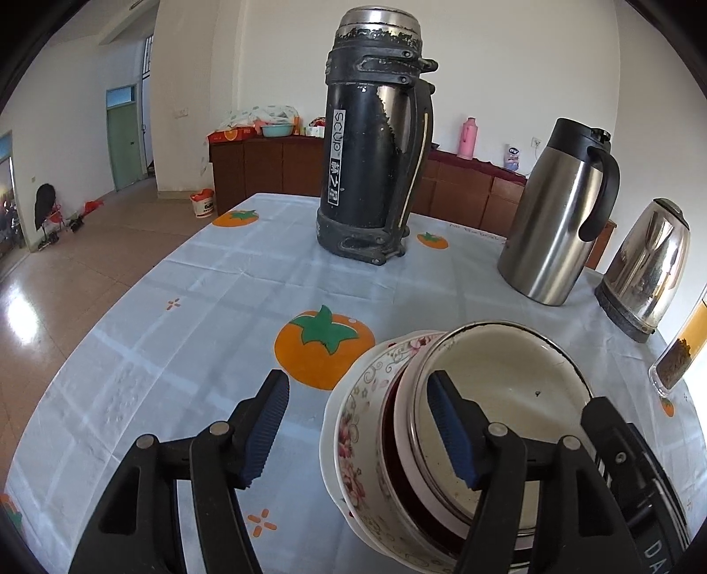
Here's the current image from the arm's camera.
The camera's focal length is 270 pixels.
What's the camera's distance to the desk at pixel 186,310 in centimetres? Use a full sentence.
=> The distance from the camera to the desk at pixel 186,310 comes out to 25.2 centimeters.
What's the camera's distance to the spot at pixel 523,106 in centimetres? Use a full sentence.
=> The distance from the camera to the spot at pixel 523,106 comes out to 145.5 centimeters.
What's the camera's distance to the spot at pixel 202,212 in centimetres? Use a full sentence.
=> The distance from the camera to the spot at pixel 202,212 comes out to 236.6 centimeters.
What's the camera's distance to the spot at pixel 371,515 in centimetres? Use a full sentence.
=> The distance from the camera to the spot at pixel 371,515 comes out to 10.3 centimeters.
What's the camera's distance to the spot at pixel 198,164 in centimetres? Use a full sentence.
=> The distance from the camera to the spot at pixel 198,164 comes out to 245.1 centimeters.
What's the camera's distance to the spot at pixel 132,209 in centimetres? Use a full sentence.
=> The distance from the camera to the spot at pixel 132,209 comes out to 261.1 centimeters.
Could you estimate how far the spot at pixel 233,433 is from the camera in centimetres? Use a full sentence.
=> Along the camera's viewing axis, the spot at pixel 233,433 is 7.2 centimeters out.
